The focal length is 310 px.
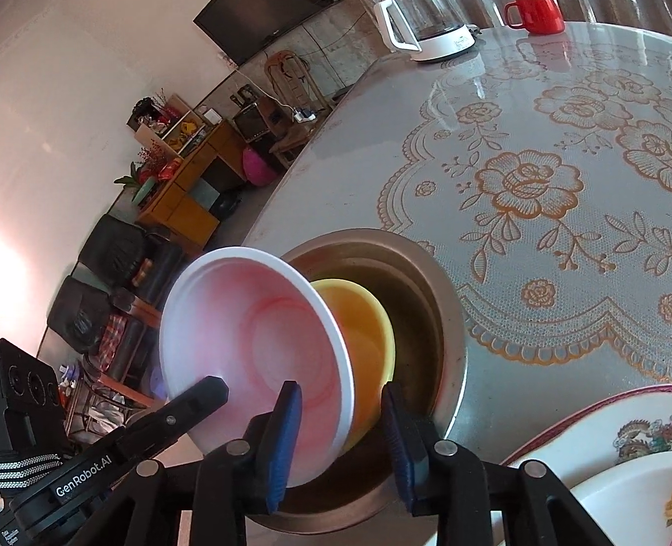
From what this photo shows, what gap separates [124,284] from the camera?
7.020 ft

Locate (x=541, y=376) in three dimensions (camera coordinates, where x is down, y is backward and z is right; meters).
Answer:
(0.050, -0.125, 0.106)

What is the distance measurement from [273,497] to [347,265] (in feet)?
0.45

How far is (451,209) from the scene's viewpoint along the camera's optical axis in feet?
0.74

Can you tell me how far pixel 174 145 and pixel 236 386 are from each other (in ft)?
10.16

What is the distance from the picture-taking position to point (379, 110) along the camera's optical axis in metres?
0.42

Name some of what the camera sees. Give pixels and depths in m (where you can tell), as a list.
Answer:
- yellow bowl (367, 338): 0.147 m
- floral cover (546, 184): 0.186 m
- basin (447, 338): 0.116 m
- red mug (534, 11)
- glass kettle (422, 20)

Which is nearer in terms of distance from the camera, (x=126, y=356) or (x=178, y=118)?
(x=126, y=356)

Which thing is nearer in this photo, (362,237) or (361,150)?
(362,237)

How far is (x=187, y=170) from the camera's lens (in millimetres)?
2342

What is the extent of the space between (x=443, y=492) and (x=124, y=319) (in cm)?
253.4

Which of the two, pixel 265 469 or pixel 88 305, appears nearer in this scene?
pixel 265 469

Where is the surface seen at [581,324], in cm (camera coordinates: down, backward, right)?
(2.4, -12.4, 13.3)

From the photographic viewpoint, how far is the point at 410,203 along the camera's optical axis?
0.841 ft

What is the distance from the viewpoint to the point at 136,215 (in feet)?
7.75

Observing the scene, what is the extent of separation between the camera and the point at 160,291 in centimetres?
217.9

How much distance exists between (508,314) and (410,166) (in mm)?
189

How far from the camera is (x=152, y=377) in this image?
6.044ft
